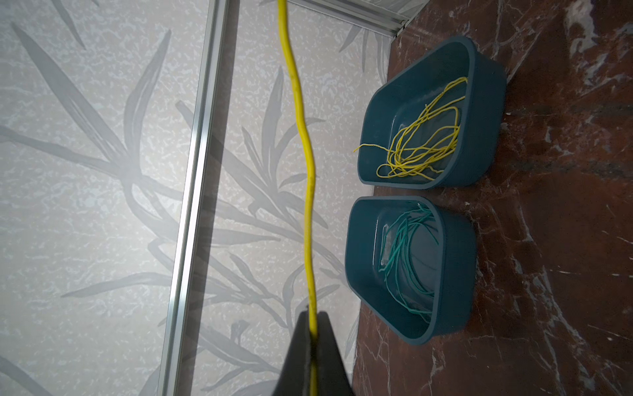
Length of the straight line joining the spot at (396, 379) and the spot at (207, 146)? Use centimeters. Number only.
51.7

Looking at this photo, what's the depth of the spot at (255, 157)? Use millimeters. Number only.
497

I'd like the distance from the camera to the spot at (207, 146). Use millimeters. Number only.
437

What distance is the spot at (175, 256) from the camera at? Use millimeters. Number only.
460

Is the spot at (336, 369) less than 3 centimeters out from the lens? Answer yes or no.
no

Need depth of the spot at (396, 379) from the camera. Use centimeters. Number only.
36.9

